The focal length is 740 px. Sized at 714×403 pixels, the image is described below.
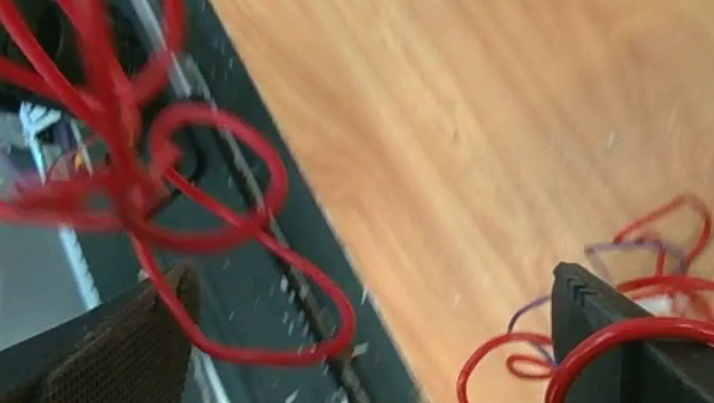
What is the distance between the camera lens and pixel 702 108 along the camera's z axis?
30.4cm

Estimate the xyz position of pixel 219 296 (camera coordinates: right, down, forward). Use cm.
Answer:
(-7.6, 5.3, 41.7)

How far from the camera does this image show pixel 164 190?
0.439 metres

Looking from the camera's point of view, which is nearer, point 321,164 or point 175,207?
point 321,164

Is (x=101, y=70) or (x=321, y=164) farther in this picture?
(x=101, y=70)

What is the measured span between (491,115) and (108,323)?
27.0 centimetres

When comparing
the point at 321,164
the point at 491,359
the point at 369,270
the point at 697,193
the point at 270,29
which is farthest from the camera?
the point at 270,29

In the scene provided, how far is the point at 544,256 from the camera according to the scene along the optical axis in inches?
12.99

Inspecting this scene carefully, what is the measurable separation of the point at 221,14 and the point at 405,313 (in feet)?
0.708

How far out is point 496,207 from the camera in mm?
345

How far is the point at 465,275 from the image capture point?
1.140 ft

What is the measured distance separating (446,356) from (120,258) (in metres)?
0.217

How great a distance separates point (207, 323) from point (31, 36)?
6.88 inches

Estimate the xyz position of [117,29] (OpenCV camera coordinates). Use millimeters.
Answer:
(-149, -107, 465)

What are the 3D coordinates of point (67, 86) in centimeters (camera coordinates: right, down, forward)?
(-16.1, -6.5, 41.9)

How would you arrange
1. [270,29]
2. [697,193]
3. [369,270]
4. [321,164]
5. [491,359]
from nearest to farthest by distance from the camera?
[697,193]
[491,359]
[369,270]
[321,164]
[270,29]

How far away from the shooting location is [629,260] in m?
0.311

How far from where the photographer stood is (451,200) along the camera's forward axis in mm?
356

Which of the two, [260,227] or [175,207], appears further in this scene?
[175,207]

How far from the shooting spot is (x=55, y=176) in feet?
1.626

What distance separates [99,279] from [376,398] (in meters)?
0.195

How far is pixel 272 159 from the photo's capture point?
41.9 cm

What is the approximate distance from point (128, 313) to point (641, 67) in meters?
0.273
